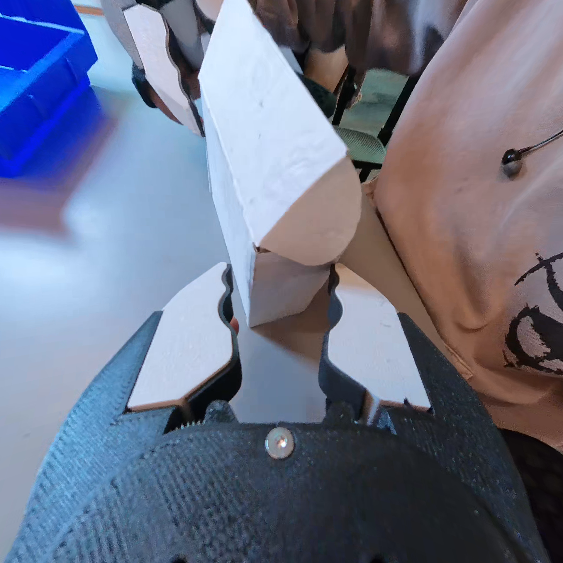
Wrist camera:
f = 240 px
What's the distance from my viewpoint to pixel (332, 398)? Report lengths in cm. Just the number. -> 7.6
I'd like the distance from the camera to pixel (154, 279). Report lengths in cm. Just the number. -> 20.4
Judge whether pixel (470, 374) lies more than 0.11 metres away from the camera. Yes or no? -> Yes.
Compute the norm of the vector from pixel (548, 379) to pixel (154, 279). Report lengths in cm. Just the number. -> 37.8
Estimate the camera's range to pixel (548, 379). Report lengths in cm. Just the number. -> 22.6
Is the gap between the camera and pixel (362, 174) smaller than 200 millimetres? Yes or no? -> No.
